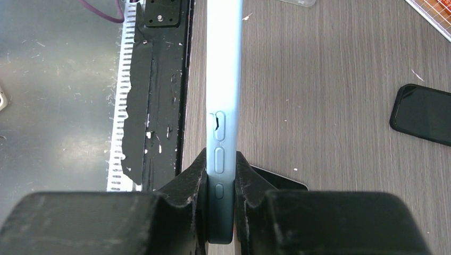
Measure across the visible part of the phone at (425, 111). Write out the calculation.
Actual span ≈ 7.7 cm
Edges: (419, 137), (431, 88)
Apparent span = √((431 − 419)² + (137 − 88)²) = 50 px
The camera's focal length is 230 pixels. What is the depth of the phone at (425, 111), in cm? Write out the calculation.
Depth = focal length × actual span / apparent span = 230 × 7.7 / 50 = 35.4 cm
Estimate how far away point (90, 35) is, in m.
0.456
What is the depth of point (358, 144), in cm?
36.0
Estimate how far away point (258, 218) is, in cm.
4.7
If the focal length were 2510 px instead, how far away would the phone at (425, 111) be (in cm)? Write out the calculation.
Depth = focal length × actual span / apparent span = 2510 × 7.7 / 50 = 386.5 cm
